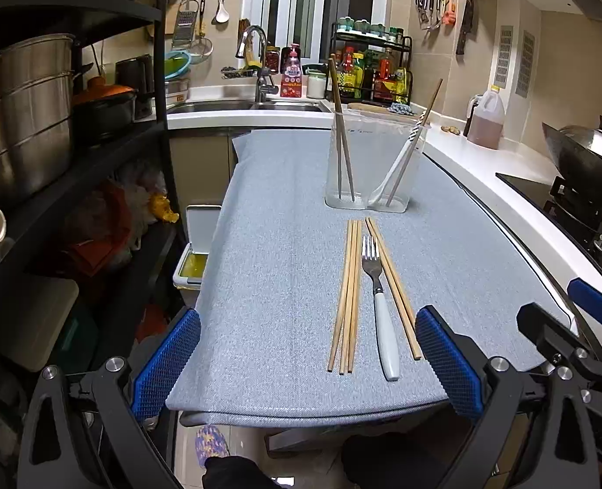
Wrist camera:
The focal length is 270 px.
Relative to the camera, the grey-blue cloth at pixel (291, 209) sits at a depth of 412 mm.
From the viewpoint, pixel (439, 173) is farther than pixel (234, 256) by approximately 268 mm.
Between the white-handled fork at pixel (381, 310) and pixel (208, 234), the one lying at greater depth is pixel (208, 234).
The distance between the lens and pixel (454, 52) is 715 mm.
The estimated depth of pixel (189, 98) from the camera is 1165 mm.
The distance between the lens and pixel (214, 383) is 190 mm.
